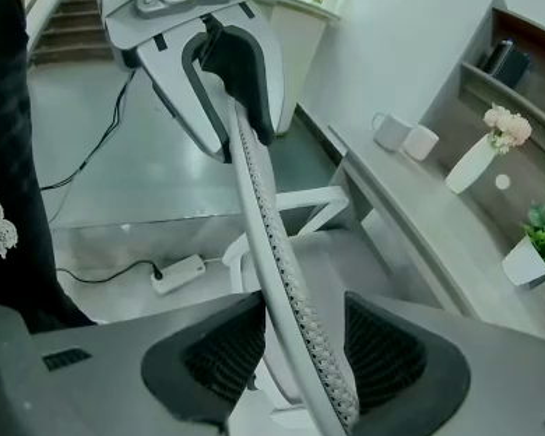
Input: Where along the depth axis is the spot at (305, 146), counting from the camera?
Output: 127.7cm
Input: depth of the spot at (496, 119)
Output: 30.5cm
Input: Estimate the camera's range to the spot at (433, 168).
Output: 56.1cm
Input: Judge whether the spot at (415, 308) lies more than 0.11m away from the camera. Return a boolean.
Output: False
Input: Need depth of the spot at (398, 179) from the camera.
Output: 45.0cm
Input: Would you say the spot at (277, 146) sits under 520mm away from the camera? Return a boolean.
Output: False
